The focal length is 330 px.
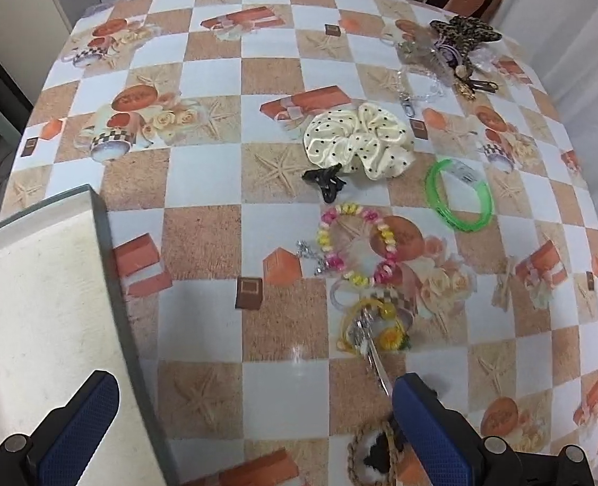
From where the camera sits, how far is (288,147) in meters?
0.30

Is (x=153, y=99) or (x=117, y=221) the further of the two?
(x=153, y=99)

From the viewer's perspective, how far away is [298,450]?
21.6cm

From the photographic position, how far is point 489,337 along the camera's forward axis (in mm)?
266

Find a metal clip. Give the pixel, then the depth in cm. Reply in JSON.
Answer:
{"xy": [377, 361], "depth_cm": 24.0}

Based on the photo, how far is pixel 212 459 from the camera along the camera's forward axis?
204mm

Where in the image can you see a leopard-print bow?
(469, 32)

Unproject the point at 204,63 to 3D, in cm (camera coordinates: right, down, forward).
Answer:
(-10.0, -20.9, 32.5)

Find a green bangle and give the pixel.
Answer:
(459, 198)

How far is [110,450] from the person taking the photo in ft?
0.62

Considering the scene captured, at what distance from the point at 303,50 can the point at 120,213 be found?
281 millimetres

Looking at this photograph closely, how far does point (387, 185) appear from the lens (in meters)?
0.30

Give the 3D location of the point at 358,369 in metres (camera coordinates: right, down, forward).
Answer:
(0.049, 0.098, 0.242)

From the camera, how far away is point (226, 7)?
362 millimetres

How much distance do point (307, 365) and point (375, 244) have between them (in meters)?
0.12

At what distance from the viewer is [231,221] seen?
0.878 ft

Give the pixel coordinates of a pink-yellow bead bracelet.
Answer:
(358,246)

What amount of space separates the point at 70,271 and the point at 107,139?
0.14 meters

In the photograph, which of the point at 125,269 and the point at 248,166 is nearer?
the point at 125,269

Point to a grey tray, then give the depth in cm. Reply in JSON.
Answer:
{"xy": [37, 320], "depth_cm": 21.1}

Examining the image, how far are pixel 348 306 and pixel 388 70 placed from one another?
0.29m

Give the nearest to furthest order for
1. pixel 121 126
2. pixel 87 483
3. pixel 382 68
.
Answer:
pixel 87 483, pixel 121 126, pixel 382 68

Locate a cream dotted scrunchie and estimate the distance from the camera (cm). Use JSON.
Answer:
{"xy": [358, 137], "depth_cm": 26.7}
